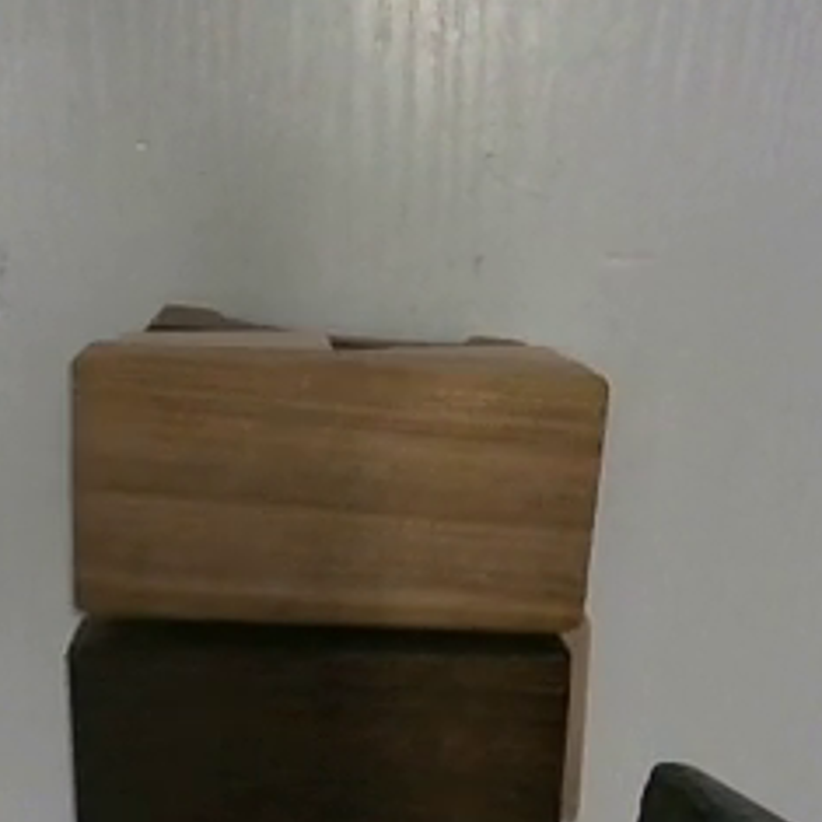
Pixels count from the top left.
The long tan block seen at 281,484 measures 3.1 cm across.
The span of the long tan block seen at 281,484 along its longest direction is 5.9 cm.
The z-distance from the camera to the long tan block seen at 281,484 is 15.5 cm.
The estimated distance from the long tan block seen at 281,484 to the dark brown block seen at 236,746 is 3.1 cm.
